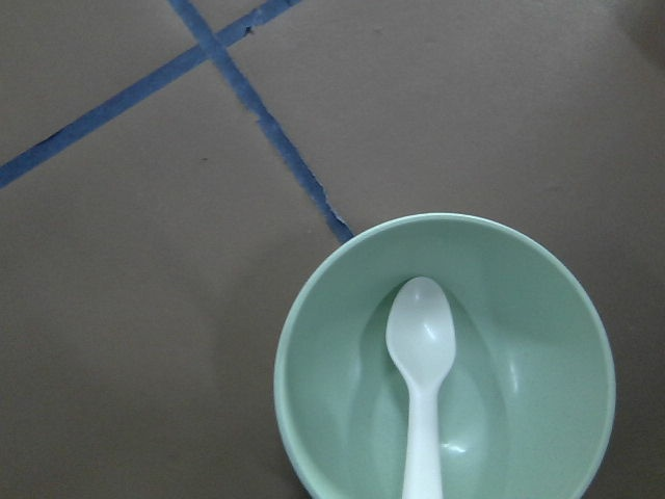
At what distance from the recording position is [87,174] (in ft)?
0.803

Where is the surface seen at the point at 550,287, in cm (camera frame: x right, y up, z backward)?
(9.1, -1.5, -20.2)

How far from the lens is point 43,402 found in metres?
0.233

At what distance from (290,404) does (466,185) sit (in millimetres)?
144

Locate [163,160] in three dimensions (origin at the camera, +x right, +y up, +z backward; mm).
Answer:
(-87, 47, -247)

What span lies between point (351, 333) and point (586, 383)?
0.336ft

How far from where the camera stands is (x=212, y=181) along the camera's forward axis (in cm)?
24.8

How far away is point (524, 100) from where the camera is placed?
260 millimetres

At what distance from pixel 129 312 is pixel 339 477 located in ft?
0.418

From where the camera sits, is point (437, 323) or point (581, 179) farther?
point (581, 179)

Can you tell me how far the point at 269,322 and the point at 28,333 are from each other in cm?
11.8

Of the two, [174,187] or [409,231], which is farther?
[174,187]

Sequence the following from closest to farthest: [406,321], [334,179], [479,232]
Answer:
[479,232], [406,321], [334,179]

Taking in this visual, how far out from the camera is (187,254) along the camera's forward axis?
0.798ft

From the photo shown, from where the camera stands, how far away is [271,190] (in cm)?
24.9

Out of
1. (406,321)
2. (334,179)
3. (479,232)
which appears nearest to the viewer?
(479,232)

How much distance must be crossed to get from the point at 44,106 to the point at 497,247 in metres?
0.233

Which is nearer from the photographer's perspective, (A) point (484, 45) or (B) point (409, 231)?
(B) point (409, 231)

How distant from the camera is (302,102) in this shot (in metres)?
0.254

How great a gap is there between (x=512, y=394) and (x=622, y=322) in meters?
0.075

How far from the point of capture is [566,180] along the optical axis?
10.10 inches

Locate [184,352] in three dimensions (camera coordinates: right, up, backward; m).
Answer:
(-0.073, -0.050, -0.238)

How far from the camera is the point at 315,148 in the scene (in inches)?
9.92
